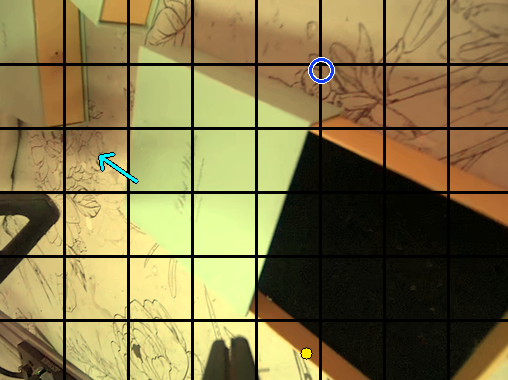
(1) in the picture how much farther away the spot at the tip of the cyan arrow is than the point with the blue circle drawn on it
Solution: 11.1 cm
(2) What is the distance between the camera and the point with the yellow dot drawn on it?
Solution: 15.1 cm
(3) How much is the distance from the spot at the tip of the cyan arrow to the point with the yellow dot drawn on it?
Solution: 20.0 cm
